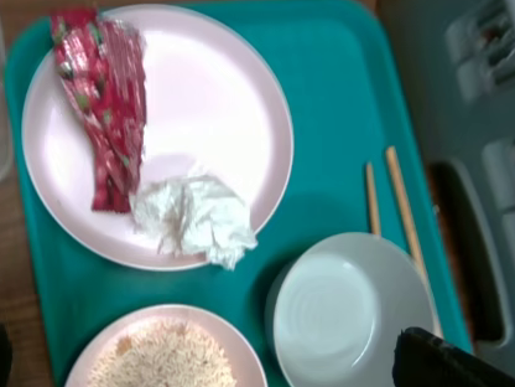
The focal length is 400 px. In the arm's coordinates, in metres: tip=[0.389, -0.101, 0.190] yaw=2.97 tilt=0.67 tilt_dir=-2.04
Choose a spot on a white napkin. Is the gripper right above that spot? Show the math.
White napkin: pixel (191, 212)
Going straight down, the gripper lands at: (139, 297)
Offset right in the picture ≈ 0.026 m
Offset up in the picture ≈ 0.053 m
Picture right, in the arm's axes = (cos(yaw), sin(yaw)) = (cos(2.97), sin(2.97)) = (-0.985, 0.171)
Picture up, in the arm's axes = (-sin(yaw), cos(yaw)) = (-0.171, -0.985)
Move = offset right · picture right + offset up · picture up = 0.026 · (-0.985, 0.171) + 0.053 · (-0.171, -0.985) = (-0.035, -0.048) m
New position = tip + move = (0.389, -0.101) + (-0.035, -0.048) = (0.354, -0.149) m
Length of the move = √((-0.035)² + (-0.048)²) = 0.059 m
Lined up (within 0.02 m)? 0.059 ≥ 0.02, so no
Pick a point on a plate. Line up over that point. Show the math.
Plate: pixel (218, 129)
Going straight down, the gripper lands at: (139, 297)
Offset right in the picture ≈ 0.053 m
Offset up in the picture ≈ 0.123 m
Picture right, in the arm's axes = (cos(yaw), sin(yaw)) = (cos(2.97), sin(2.97)) = (-0.985, 0.171)
Picture up, in the arm's axes = (-sin(yaw), cos(yaw)) = (-0.171, -0.985)
Move = offset right · picture right + offset up · picture up = 0.053 · (-0.985, 0.171) + 0.123 · (-0.171, -0.985) = (-0.073, -0.112) m
New position = tip + move = (0.389, -0.101) + (-0.073, -0.112) = (0.316, -0.213) m
Length of the move = √((-0.073)² + (-0.112)²) = 0.134 m
Lined up before moving (within 0.02 m)? 0.134 ≥ 0.02, so no
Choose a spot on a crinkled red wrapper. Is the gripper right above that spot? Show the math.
Crinkled red wrapper: pixel (97, 42)
Going straight down, the gripper lands at: (139, 297)
Offset right in the picture ≈ -0.037 m
Offset up in the picture ≈ 0.162 m
Picture right, in the arm's axes = (cos(yaw), sin(yaw)) = (cos(2.97), sin(2.97)) = (-0.985, 0.171)
Picture up, in the arm's axes = (-sin(yaw), cos(yaw)) = (-0.171, -0.985)
Move = offset right · picture right + offset up · picture up = -0.037 · (-0.985, 0.171) + 0.162 · (-0.171, -0.985) = (0.009, -0.166) m
New position = tip + move = (0.389, -0.101) + (0.009, -0.166) = (0.398, -0.267) m
Length of the move = √(0.009² + (-0.166)²) = 0.166 m
Lined up (within 0.02 m)? 0.166 ≥ 0.02, so no
